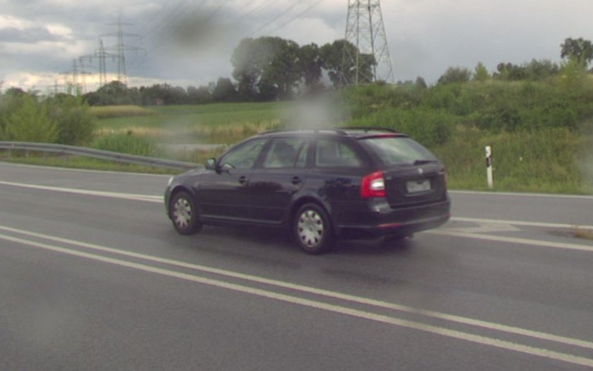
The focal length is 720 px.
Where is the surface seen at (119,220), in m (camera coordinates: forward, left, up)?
(12.52, 2.91, -0.54)

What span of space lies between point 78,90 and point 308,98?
1007 inches

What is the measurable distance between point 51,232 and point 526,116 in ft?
120

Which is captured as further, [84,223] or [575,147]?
[575,147]

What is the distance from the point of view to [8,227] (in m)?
12.1

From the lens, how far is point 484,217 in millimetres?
6813

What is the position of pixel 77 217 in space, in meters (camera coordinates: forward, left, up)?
(12.96, 3.72, -0.50)

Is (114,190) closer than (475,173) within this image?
No

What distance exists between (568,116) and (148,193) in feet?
105

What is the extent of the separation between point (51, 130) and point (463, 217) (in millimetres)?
40648

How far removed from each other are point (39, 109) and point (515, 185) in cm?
4608

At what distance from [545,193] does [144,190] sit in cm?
1292

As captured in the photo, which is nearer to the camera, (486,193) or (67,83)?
(486,193)

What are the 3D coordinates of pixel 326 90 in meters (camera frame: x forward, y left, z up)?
(70.34, -3.05, 9.13)

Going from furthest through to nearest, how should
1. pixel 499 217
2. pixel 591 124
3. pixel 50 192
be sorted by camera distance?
pixel 591 124
pixel 50 192
pixel 499 217

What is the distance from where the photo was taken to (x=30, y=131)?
145 feet

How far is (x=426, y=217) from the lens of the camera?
727 cm

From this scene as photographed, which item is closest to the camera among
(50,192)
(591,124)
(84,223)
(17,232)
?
(17,232)

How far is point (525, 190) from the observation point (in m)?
6.90

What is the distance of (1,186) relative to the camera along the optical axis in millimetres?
20413

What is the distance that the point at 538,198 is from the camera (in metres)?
6.97

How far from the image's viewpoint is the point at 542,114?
45.8m

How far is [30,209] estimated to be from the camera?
14.6 meters
